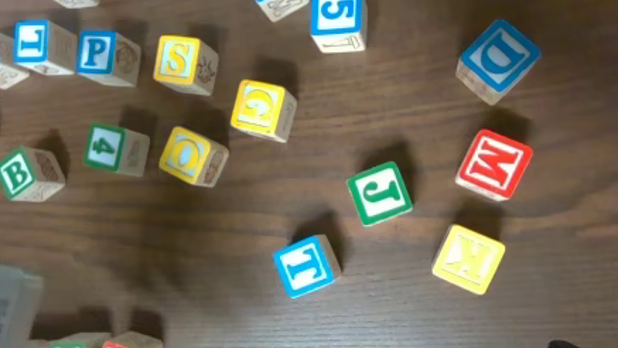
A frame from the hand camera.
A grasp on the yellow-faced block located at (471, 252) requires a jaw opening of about 3 cm.
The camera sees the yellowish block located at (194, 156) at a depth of 29 cm.
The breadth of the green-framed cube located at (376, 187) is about 3 cm.
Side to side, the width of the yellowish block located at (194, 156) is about 4 cm.
